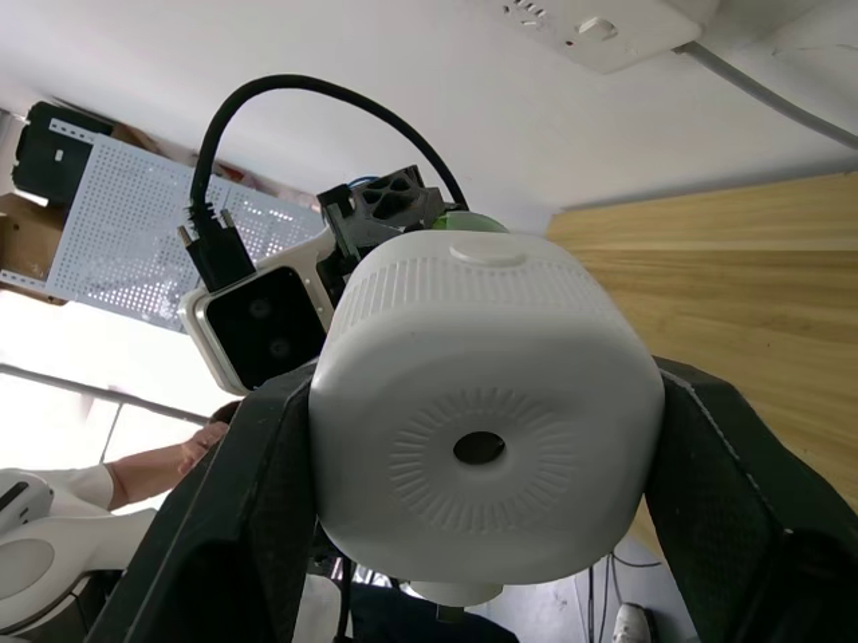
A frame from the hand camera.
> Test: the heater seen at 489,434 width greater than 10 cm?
no
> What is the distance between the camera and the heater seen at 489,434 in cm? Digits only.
8.6
